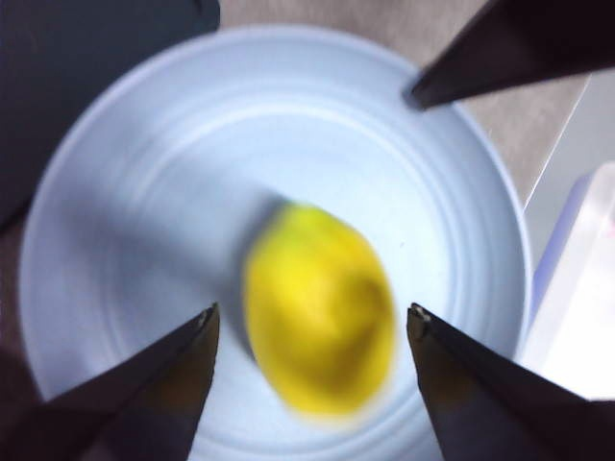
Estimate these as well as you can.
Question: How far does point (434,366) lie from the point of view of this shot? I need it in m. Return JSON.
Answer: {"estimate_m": 0.110}

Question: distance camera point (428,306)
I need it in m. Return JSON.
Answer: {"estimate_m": 0.229}

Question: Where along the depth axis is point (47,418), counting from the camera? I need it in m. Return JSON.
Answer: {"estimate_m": 0.060}

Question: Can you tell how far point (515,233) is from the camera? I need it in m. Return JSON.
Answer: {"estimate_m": 0.247}

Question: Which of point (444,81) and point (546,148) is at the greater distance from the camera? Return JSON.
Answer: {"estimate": "point (546,148)"}

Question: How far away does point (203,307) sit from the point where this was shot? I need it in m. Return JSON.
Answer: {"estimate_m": 0.204}

